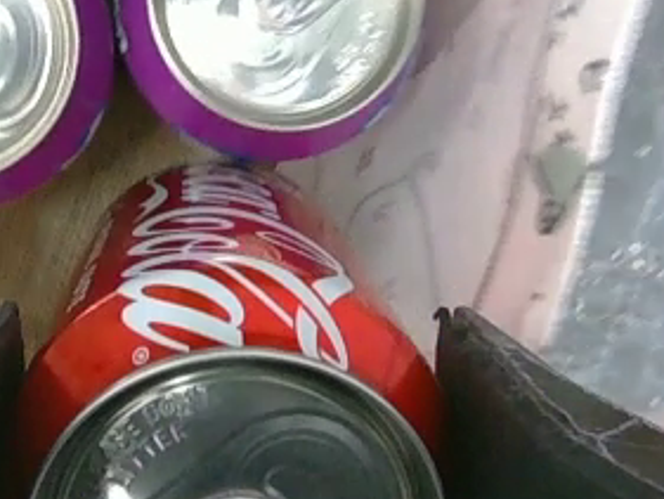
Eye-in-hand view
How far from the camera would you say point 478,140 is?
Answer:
About 8 inches
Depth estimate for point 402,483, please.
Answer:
About 5 inches
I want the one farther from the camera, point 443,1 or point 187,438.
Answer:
Point 443,1
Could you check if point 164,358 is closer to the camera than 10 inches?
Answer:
Yes
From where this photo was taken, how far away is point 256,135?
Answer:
About 7 inches
